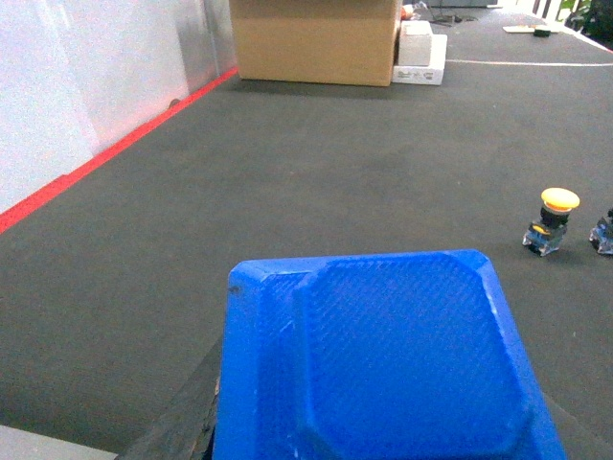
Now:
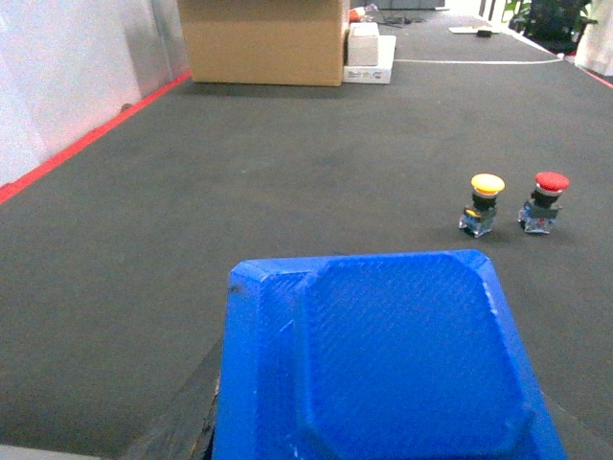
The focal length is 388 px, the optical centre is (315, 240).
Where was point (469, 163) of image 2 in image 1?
[531, 173]
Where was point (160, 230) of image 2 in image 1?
[208, 230]
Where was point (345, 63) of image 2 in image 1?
[395, 63]
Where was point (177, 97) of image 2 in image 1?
[224, 94]
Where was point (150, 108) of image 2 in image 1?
[198, 104]
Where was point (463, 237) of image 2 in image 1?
[527, 254]
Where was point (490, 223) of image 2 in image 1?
[559, 241]
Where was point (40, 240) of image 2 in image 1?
[92, 233]
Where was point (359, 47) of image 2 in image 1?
[411, 46]
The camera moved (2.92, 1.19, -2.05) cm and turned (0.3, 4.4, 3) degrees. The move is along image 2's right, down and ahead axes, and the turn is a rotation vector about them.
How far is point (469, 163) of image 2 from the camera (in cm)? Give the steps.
Same point in image 1: (531, 173)
Lens distortion: small
Corrected for the turn = (531, 173) rotated by (-0.3, -4.4, -3) degrees = (490, 168)
Parallax in x = 490 − 469 = 21 px
Pixels from centre = 490 − 315 = 175 px
Depth = (focal length × move right − pixels from centre × move ahead) / parallax = (388 × 2.92 − 175 × (-2.05)) / 21 = (1132.96 − (-358.75)) / 21 = 1491.71 / 21 = 71.0 cm
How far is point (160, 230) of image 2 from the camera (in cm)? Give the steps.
Same point in image 1: (208, 230)
Lens distortion: small
Corrected for the turn = (208, 230) rotated by (-0.3, -4.4, -3) degrees = (175, 238)
Parallax in x = 175 − 160 = 15 px
Pixels from centre = 175 − 315 = -140 px
Depth = (focal length × move right − pixels from centre × move ahead) / parallax = (388 × 2.92 − (-140) × (-2.05)) / 15 = (1132.96 − 287) / 15 = 845.96 / 15 = 56.4 cm
